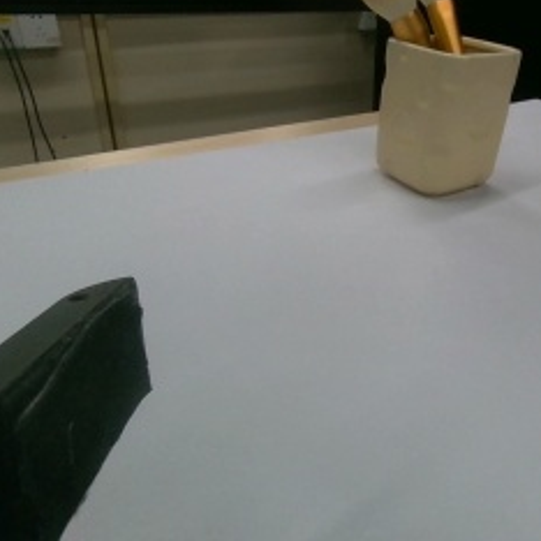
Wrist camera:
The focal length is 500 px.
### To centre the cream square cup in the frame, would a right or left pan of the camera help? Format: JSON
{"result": "right"}

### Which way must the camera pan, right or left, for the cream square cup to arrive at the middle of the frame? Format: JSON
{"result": "right"}

